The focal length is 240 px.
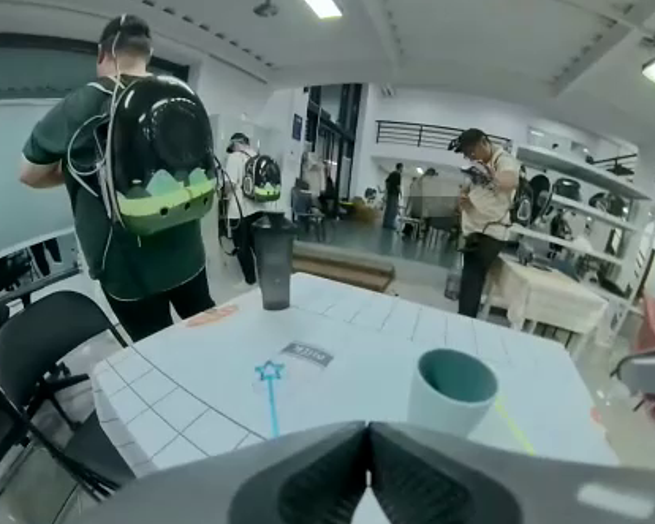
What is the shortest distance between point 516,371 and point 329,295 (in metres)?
0.467

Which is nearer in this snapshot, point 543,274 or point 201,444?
point 201,444

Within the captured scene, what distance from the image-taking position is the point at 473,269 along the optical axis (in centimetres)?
147.2

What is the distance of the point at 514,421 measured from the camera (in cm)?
22.6

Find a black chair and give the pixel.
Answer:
(45, 369)

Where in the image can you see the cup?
[451, 391]

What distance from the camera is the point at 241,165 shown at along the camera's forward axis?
87.85 inches

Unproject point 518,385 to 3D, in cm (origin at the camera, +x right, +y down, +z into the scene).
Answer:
(32.5, 20.3, 29.5)

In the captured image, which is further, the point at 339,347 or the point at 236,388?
the point at 339,347

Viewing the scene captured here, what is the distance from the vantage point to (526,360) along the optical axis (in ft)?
1.179

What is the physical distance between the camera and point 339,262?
3.062 m

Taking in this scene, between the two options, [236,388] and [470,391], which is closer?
[470,391]

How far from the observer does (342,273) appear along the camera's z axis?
2924 mm

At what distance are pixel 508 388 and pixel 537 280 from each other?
117.6 centimetres

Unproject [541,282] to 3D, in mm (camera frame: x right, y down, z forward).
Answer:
(1215, 72, 1048)

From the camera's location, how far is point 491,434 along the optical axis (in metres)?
0.214

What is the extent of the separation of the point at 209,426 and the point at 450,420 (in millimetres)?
267

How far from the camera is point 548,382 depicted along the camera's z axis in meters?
0.292

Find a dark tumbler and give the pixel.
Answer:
(274, 280)

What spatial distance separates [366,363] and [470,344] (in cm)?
24.0

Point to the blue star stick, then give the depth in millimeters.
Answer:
(272,398), 286 millimeters
